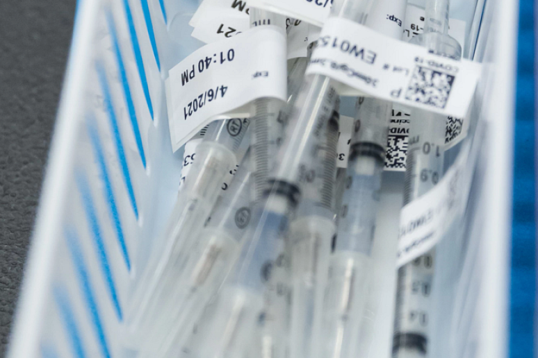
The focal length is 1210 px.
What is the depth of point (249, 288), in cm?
22.1
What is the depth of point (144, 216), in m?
0.248
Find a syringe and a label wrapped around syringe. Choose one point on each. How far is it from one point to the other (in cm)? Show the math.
Syringe: at (194, 268), depth ≈ 22.7 cm
Label wrapped around syringe: at (393, 69), depth ≈ 23.4 cm
Difference across the image ≈ 5.4 cm
Depth difference = 23.4 − 22.7 = 0.7 cm
Total distance = √(difference across the image² + depth difference²) = √(5.4² + 0.7²) = 5.4 cm
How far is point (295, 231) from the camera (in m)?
0.232
